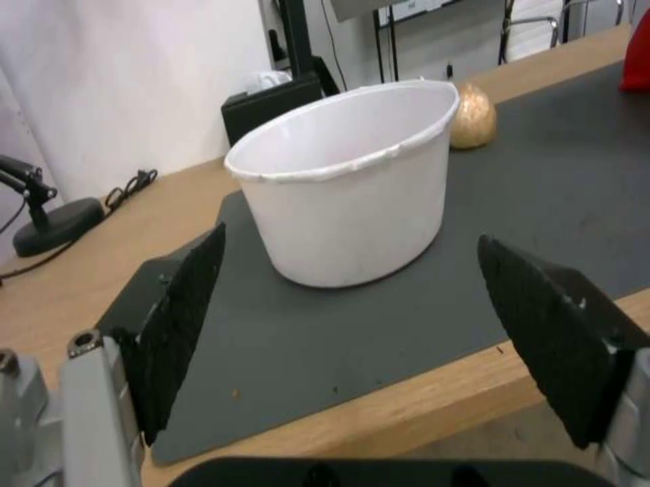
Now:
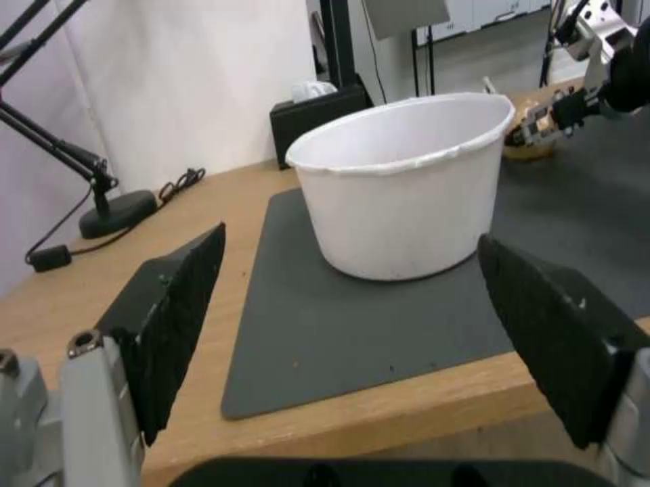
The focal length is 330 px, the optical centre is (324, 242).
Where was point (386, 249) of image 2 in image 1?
[334, 256]
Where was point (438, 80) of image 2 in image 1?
[401, 61]
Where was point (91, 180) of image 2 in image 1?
[24, 192]
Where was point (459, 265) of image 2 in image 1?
[409, 265]
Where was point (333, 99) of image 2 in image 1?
[288, 89]
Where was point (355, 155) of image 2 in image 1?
[306, 150]
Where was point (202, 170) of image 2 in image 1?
[154, 172]
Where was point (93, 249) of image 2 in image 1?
[29, 270]
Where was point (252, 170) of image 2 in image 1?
[207, 168]
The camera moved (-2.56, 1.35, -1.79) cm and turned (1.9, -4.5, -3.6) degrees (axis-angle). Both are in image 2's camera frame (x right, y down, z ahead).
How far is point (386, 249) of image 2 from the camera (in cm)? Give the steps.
Same point in image 1: (334, 256)
Lens distortion: small
With the camera's turn undone = (334, 256) rotated by (-1.9, 4.5, 3.6) degrees = (359, 269)
Shift in x = 359 - 386 = -27 px
Pixels from centre = 359 - 324 = 35 px
Depth = (focal length * move right - pixels from centre * move ahead) / shift = (330 * (-2.56) - 35 * (-1.79)) / (-27) = (-844.8 - (-62.65)) / (-27) = -782.15 / (-27) = 29.0 cm
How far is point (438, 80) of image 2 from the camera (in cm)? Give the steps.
Same point in image 1: (401, 61)
Lens distortion: small, but non-square pixels can throw off triangulation
Depth by eye ~ 295.8 cm
